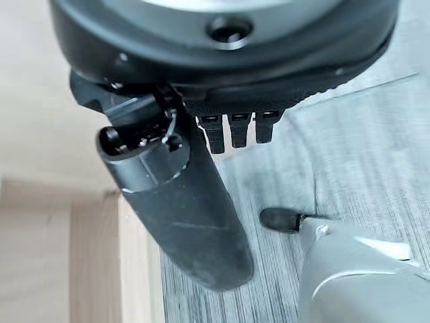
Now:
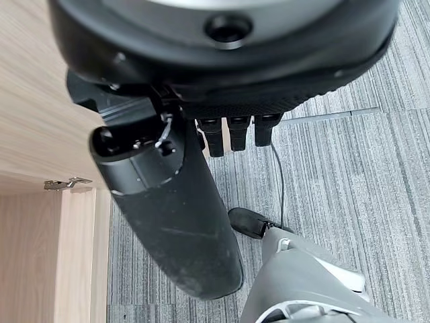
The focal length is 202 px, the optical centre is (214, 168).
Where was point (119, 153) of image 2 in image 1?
on the gripper
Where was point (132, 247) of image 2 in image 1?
hidden
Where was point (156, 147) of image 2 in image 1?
moved
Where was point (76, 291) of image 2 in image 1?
[137, 284]
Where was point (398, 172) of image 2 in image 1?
out of view
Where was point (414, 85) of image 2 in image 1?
out of view
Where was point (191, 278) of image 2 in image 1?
on the gripper
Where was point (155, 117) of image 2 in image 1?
on the gripper
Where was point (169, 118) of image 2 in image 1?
on the gripper
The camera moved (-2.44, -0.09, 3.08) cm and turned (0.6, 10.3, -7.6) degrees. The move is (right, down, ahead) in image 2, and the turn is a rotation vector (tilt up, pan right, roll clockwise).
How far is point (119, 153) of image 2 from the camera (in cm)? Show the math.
Match in image 1: it moves with the camera, so can't triangulate
Estimated depth ≈ 6.9 cm
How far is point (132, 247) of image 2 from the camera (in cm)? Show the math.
Match in image 1: hidden, so can't triangulate
Estimated depth ≈ 56.8 cm
